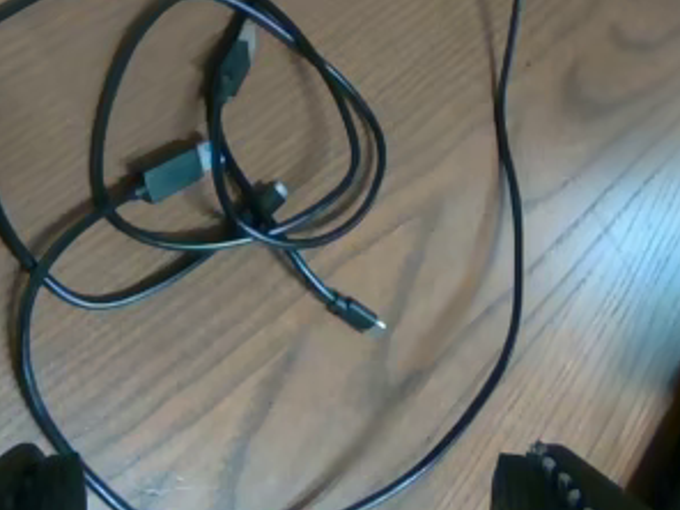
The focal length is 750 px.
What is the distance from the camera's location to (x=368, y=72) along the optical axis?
372mm

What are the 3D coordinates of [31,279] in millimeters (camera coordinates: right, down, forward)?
(-110, 9, 259)

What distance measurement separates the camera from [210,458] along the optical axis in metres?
0.289

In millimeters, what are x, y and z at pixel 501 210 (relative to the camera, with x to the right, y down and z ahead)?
(86, -25, 408)

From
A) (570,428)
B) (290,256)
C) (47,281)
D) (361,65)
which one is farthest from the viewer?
(570,428)

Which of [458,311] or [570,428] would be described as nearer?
[458,311]

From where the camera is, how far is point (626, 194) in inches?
18.67

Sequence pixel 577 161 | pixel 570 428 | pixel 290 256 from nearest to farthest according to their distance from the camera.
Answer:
pixel 290 256, pixel 570 428, pixel 577 161

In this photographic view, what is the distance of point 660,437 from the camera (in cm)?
44.7

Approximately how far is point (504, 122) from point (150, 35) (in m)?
0.205

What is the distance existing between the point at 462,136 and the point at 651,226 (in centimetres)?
16.1

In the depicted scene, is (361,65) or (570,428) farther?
(570,428)

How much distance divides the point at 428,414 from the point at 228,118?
0.163 m

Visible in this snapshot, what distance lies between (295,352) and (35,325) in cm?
10.8

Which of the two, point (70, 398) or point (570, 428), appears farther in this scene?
point (570, 428)

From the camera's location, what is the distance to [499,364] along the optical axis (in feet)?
1.252

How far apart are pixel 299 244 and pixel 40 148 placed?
0.371 feet

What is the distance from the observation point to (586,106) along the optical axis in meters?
0.468

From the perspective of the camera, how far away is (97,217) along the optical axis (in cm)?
27.8

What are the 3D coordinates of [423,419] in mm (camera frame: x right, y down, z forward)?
(38, 75, 351)

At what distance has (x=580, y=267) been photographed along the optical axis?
0.436m

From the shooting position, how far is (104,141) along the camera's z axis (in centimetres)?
28.7

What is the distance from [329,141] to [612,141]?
0.218 metres
